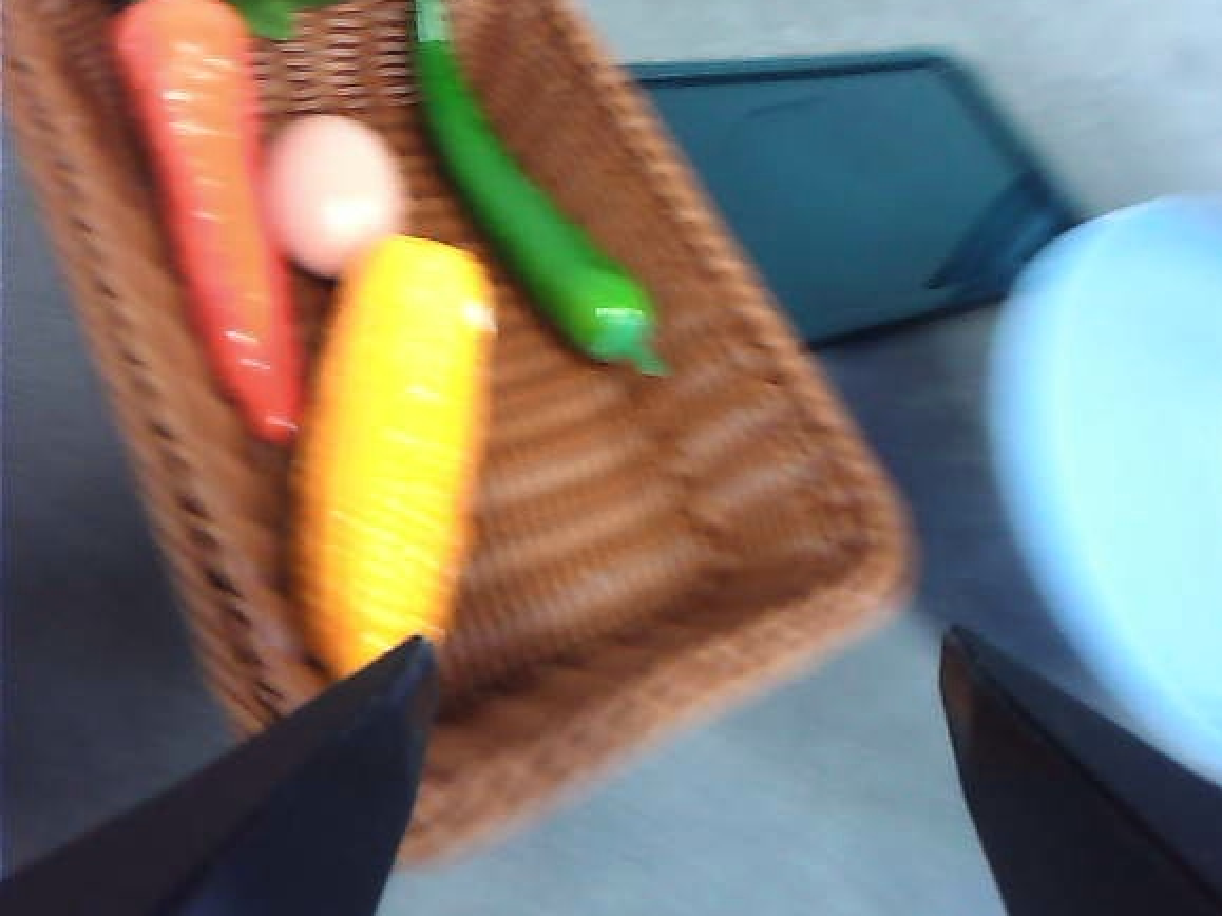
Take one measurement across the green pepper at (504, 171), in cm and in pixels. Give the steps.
True size: about 15.1 cm
Edges: (411, 31), (631, 361)
Size in the image = sqrt((631 - 411)^2 + (361 - 31)^2) = 397 px
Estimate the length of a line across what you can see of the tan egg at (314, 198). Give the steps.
True size: about 4.7 cm
Edges: (273, 227), (387, 148)
Size in the image = sqrt((387 - 273)^2 + (227 - 148)^2) = 139 px
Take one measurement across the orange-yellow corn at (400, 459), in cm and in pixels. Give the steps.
True size: about 4.9 cm
Edges: (302, 446), (476, 470)
Size in the image = sqrt((476 - 302)^2 + (470 - 446)^2) = 176 px
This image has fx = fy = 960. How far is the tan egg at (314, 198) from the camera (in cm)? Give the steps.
Depth = focal length * true size / size in the image = 960 * 4.7 / 139 = 32.5 cm
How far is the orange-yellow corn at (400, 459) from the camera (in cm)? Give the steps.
Depth = focal length * true size / size in the image = 960 * 4.9 / 176 = 26.7 cm
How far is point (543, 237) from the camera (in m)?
0.340
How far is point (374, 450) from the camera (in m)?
0.263
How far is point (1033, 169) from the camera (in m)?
0.544
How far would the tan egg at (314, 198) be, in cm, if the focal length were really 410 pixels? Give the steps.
Depth = focal length * true size / size in the image = 410 * 4.7 / 139 = 13.9 cm
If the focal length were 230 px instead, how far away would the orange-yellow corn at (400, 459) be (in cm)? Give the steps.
Depth = focal length * true size / size in the image = 230 * 4.9 / 176 = 6.4 cm
